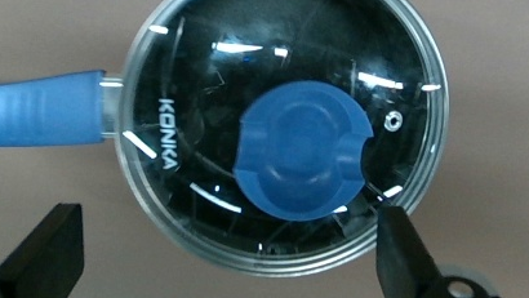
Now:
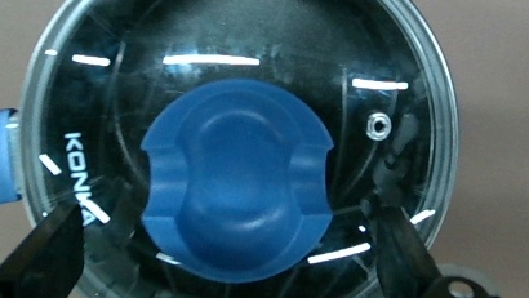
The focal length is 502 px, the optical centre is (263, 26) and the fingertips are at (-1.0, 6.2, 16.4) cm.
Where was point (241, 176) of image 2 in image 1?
[303, 148]
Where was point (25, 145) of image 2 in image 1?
[123, 102]
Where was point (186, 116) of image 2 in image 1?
[273, 103]
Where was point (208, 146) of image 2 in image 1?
[283, 125]
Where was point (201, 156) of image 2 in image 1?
[277, 131]
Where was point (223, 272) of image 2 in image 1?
[286, 213]
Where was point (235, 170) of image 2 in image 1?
[299, 144]
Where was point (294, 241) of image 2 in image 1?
[336, 197]
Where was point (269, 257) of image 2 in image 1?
[317, 205]
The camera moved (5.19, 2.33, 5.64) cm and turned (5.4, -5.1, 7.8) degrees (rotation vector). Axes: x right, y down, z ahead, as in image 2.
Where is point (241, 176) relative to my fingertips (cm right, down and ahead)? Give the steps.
Same point in image 1: (303, 148)
Lens distortion: small
Corrected for the turn = (303, 148) rotated by (-5.4, 5.1, -7.8) degrees = (370, 191)
Parallax in x = 370 - 241 = 129 px
Pixels from centre = 370 - 263 = 107 px
Depth = (focal length * move right - pixels from centre * move ahead) / parallax = (502 * 5.19 - 107 * 5.64) / 129 = (2605.38 - 603.48) / 129 = 2001.9 / 129 = 15.5 cm
Right of the camera = (x - centre x) * depth / focal length = (241 - 263) * 15.5 / 502 = -0.7 cm
Down from the camera = (y - centre y) * depth / focal length = (176 - 26) * 15.5 / 502 = 4.6 cm
Offset = (right, down, depth) - fingertips = (-0.7, 4.6, 15.5) - (-1.0, 6.2, 16.4) = (0.3, -1.6, -0.9) cm
If I closed now, would that point be between the fingertips? maybe
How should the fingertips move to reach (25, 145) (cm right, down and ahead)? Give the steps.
Same point in image 1: (123, 102)
Lens distortion: small
Corrected for the turn = (123, 102) rotated by (-5.4, 5.1, -7.8) degrees = (182, 165)
Parallax in x = 182 - 25 = 157 px
Pixels from centre = 182 - 263 = -81 px
Depth = (focal length * move right - pixels from centre * move ahead) / parallax = (502 * 5.19 - (-81) * 5.64) / 157 = (2605.38 - (-456.84)) / 157 = 3062.22 / 157 = 19.5 cm
Right of the camera = (x - centre x) * depth / focal length = (25 - 263) * 19.5 / 502 = -9.2 cm
Down from the camera = (y - centre y) * depth / focal length = (145 - 26) * 19.5 / 502 = 4.6 cm
Offset = (right, down, depth) - fingertips = (-9.2, 4.6, 19.5) - (-1.0, 6.2, 16.4) = (-8.2, -1.6, 3.1) cm
If I closed now, would that point be between the fingertips? no
